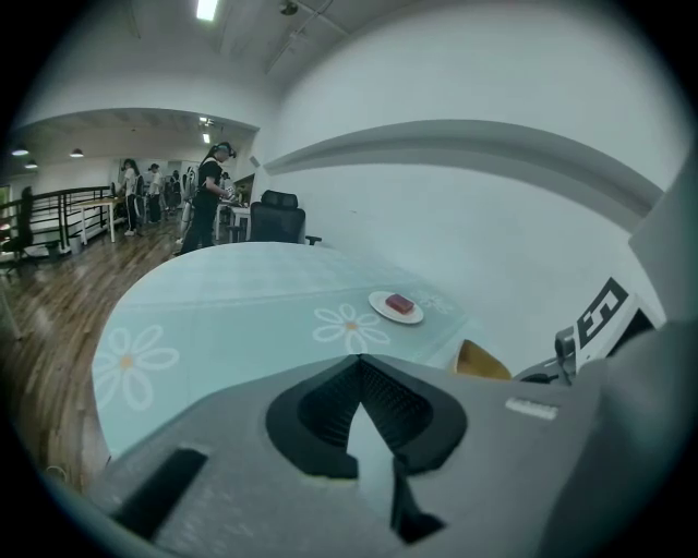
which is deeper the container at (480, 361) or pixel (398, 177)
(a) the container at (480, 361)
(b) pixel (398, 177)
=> b
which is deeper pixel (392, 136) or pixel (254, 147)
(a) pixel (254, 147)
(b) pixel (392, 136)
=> a
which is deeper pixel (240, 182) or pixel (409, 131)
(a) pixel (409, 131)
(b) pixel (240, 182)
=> b
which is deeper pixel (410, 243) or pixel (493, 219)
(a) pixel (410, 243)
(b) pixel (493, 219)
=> a
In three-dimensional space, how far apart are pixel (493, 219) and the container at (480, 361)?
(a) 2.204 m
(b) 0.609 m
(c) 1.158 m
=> b
